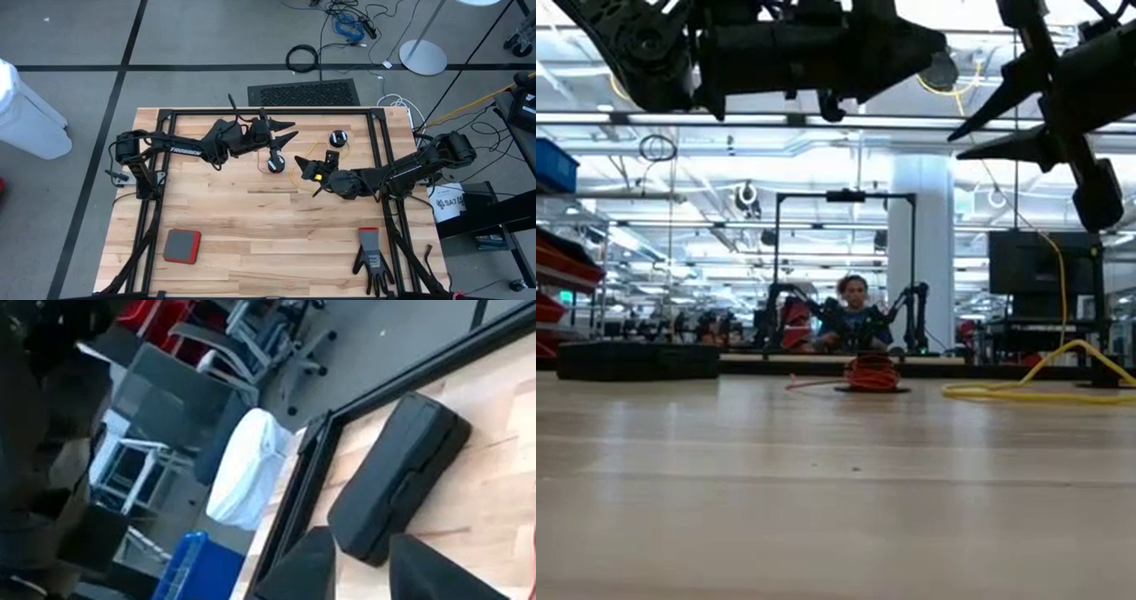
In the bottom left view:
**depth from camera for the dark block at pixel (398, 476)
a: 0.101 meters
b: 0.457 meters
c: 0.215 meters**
b: 0.457 meters

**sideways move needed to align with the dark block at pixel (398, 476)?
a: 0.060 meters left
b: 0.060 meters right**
b: 0.060 meters right

